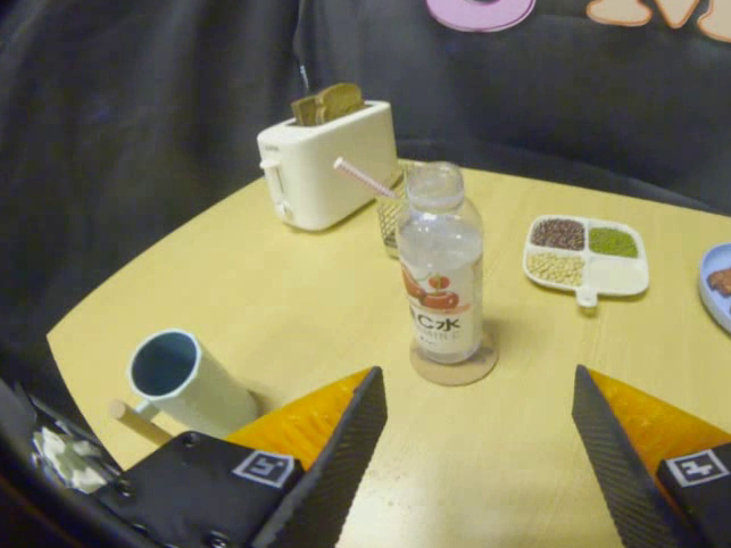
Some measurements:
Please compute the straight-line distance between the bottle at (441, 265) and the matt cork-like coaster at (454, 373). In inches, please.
Roughly 5.8 inches.
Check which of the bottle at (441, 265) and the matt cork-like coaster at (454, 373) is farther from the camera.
That would be the matt cork-like coaster.
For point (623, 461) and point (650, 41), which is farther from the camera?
Probably point (650, 41).
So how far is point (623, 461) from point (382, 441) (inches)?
Just about 10.5 inches.
